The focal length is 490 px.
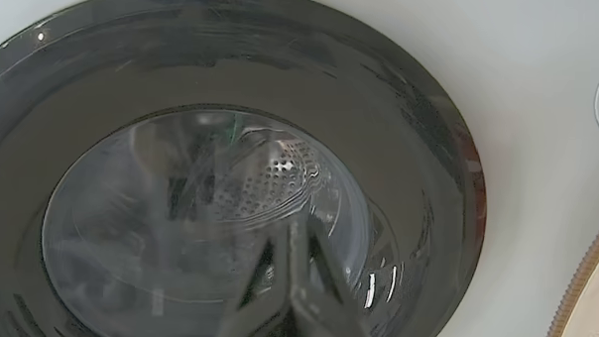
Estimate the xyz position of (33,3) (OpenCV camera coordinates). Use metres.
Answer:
(-0.190, -0.117, 0.332)

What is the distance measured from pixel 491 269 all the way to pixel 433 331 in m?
0.086

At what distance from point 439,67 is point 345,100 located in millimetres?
87

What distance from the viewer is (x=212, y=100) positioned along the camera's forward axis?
0.348 meters

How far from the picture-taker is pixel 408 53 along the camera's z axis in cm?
37.2

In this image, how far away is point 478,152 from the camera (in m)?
0.425

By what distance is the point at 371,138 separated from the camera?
368 millimetres

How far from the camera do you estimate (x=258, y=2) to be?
12.11 inches

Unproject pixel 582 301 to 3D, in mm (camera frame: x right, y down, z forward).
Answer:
(259, 122, 453)

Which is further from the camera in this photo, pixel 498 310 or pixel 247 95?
pixel 498 310

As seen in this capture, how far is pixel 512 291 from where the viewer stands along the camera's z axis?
0.523 meters

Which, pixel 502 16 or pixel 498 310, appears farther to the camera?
pixel 498 310

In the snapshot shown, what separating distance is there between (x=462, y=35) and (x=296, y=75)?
0.440 feet

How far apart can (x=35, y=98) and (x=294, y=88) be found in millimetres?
184

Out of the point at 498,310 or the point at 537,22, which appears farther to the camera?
the point at 498,310

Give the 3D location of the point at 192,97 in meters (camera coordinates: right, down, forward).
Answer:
(-0.077, -0.051, 0.347)

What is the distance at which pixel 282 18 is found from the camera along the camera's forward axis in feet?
1.034

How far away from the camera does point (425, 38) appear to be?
0.367 m

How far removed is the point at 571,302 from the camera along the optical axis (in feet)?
1.493

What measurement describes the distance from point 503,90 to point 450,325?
0.922 ft

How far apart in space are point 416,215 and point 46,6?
32.8 centimetres
